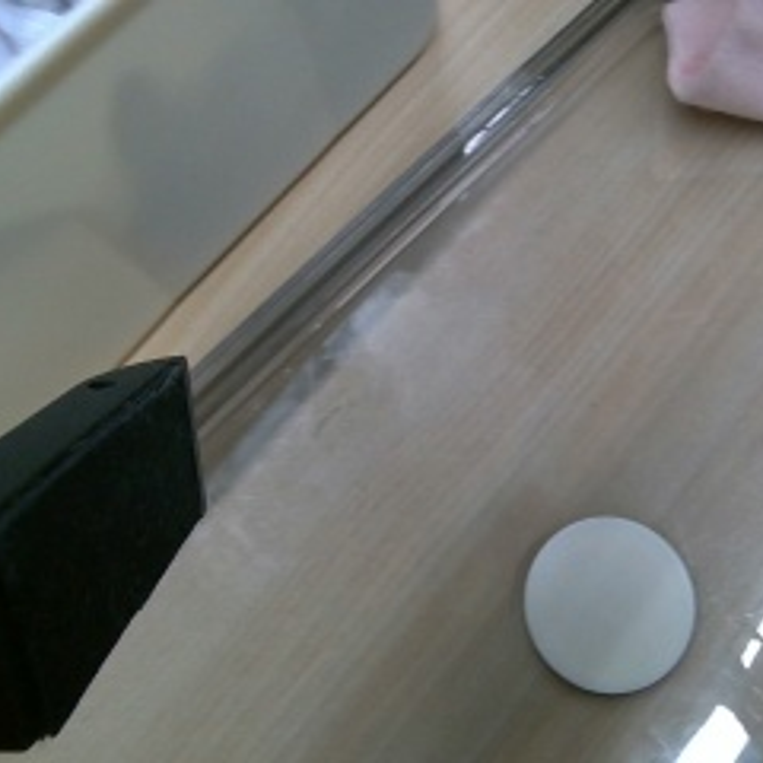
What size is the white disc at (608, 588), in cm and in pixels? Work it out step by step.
Real size ~ 3.6 cm
Edge pixels: (608, 516), (608, 694)
Apparent size = 694 - 516 = 178 px
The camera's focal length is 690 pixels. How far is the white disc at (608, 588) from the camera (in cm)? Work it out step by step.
Distance from the camera = focal length * real size / apparent size = 690 * 3.6 / 178 = 14.0 cm
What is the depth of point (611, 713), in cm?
14.3
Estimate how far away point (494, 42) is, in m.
0.189
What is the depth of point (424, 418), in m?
0.161
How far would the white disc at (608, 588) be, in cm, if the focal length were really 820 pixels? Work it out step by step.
Distance from the camera = focal length * real size / apparent size = 820 * 3.6 / 178 = 16.6 cm
